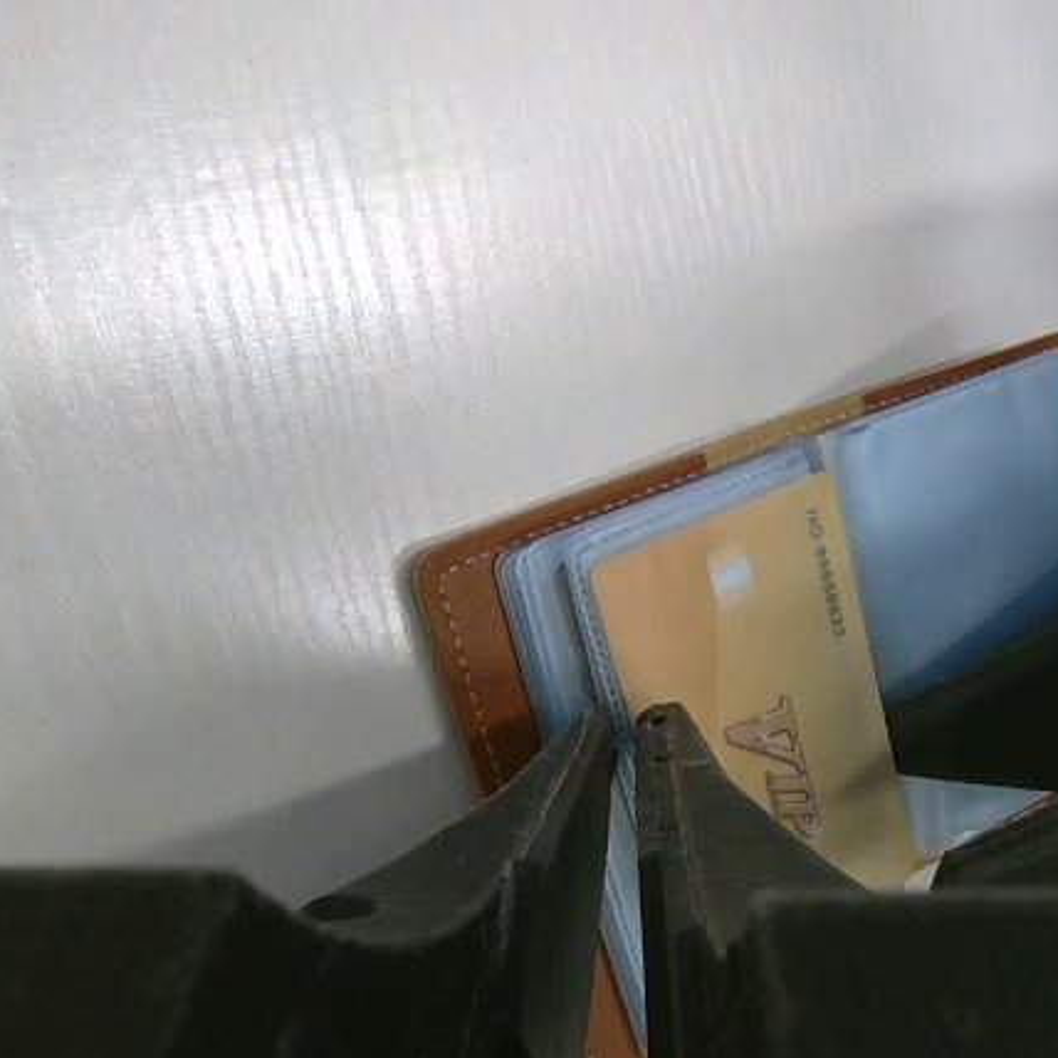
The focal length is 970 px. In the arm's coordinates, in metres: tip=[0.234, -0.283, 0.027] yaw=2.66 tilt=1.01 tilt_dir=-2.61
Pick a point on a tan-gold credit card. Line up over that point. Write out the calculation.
Tan-gold credit card: pixel (732, 616)
Going straight down, the gripper lands at: (610, 726)
Gap right in the image ≈ 0.026 m
Gap up in the image ≈ 0.016 m
Image right, in the arm's axes = (cos(yaw), sin(yaw)) = (cos(2.66), sin(2.66)) = (-0.886, 0.463)
Image up, in the arm's axes = (-sin(yaw), cos(yaw)) = (-0.463, -0.886)
Move = gap right × image right + gap up × image up = 0.026 × (-0.886, 0.463) + 0.016 × (-0.463, -0.886) = (-0.030, -0.002) m
New position = tip + move = (0.234, -0.283) + (-0.030, -0.002) = (0.204, -0.285) m
Distance to move = √((-0.030)² + (-0.002)²) = 0.030 m
Lined up to begin with (within 0.02 m)? 0.030 ≥ 0.02, so no
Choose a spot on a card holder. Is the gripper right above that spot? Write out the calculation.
Card holder: pixel (463, 574)
Going straight down, the gripper lands at: (610, 726)
Gap right in the image ≈ -0.019 m
Gap up in the image ≈ 0.024 m
Image right, in the arm's axes = (cos(yaw), sin(yaw)) = (cos(2.66), sin(2.66)) = (-0.886, 0.463)
Image up, in the arm's axes = (-sin(yaw), cos(yaw)) = (-0.463, -0.886)
Move = gap right × image right + gap up × image up = -0.019 × (-0.886, 0.463) + 0.024 × (-0.463, -0.886) = (0.006, -0.030) m
New position = tip + move = (0.234, -0.283) + (0.006, -0.030) = (0.240, -0.313) m
Distance to move = √(0.006² + (-0.030)²) = 0.031 m
Lined up (within 0.02 m)? 0.031 ≥ 0.02, so no
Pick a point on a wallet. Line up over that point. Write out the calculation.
Wallet: pixel (980, 520)
Going straight down, the gripper lands at: (610, 726)
Gap right in the image ≈ 0.087 m
Gap up in the image ≈ 0.032 m
Image right, in the arm's axes = (cos(yaw), sin(yaw)) = (cos(2.66), sin(2.66)) = (-0.886, 0.463)
Image up, in the arm's axes = (-sin(yaw), cos(yaw)) = (-0.463, -0.886)
Move = gap right × image right + gap up × image up = 0.087 × (-0.886, 0.463) + 0.032 × (-0.463, -0.886) = (-0.092, 0.012) m
New position = tip + move = (0.234, -0.283) + (-0.092, 0.012) = (0.142, -0.271) m
Distance to move = √((-0.092)² + 0.012²) = 0.093 m
Lined up to begin with (within 0.02 m)? 0.093 ≥ 0.02, so no
